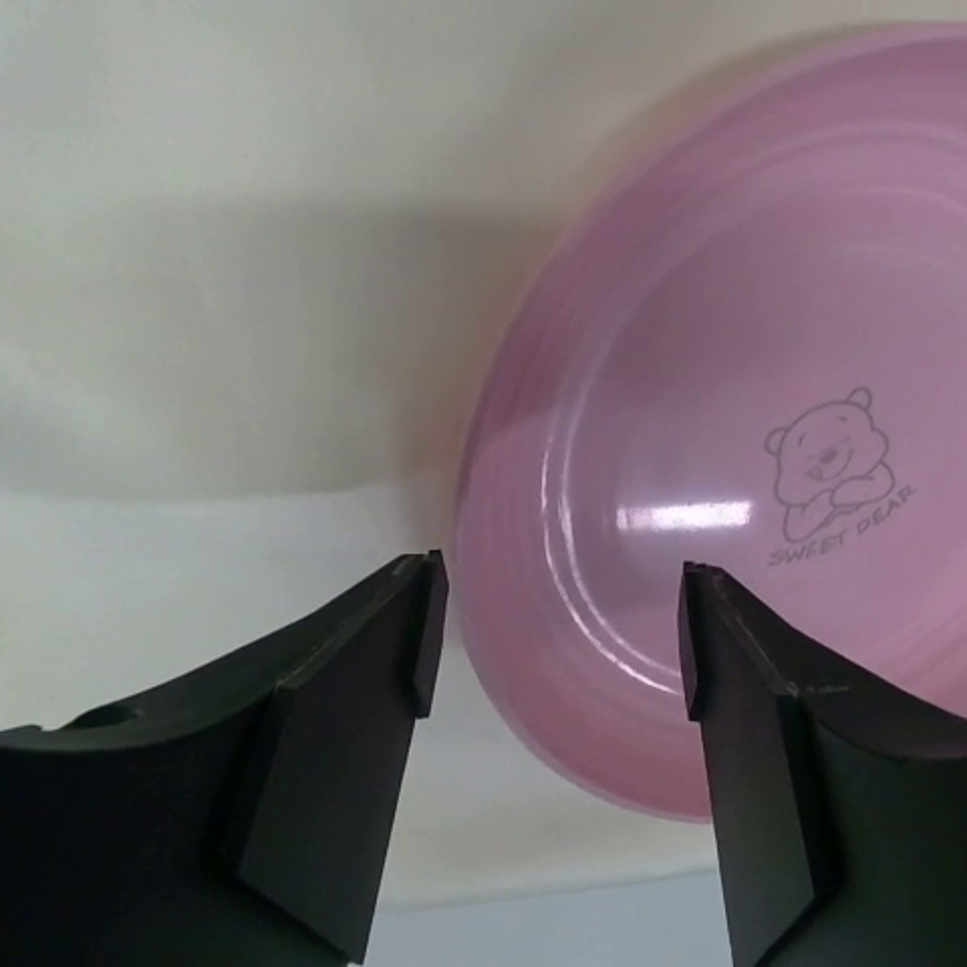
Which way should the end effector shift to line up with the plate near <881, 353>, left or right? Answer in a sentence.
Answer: Relative to the gripper, the plate near <881, 353> is on the right.
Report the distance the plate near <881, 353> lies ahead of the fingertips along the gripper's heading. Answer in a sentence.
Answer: Depth-wise, along the approach, the plate near <881, 353> lies in front of the fingers by 0.056 metres.
